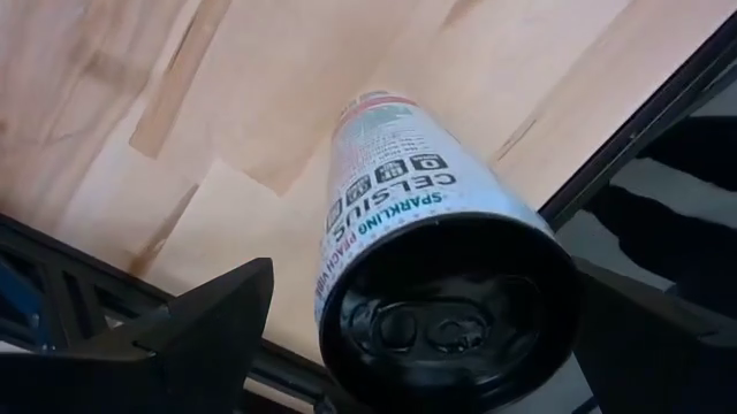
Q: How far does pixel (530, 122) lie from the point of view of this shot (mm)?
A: 221 millimeters
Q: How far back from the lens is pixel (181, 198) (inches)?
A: 8.9 inches
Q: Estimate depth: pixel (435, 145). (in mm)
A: 96 millimeters
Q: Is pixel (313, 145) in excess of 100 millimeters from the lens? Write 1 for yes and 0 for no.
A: 1
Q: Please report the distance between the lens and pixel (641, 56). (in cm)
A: 20.8 centimeters
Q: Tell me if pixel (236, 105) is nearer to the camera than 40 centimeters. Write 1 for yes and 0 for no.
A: 1
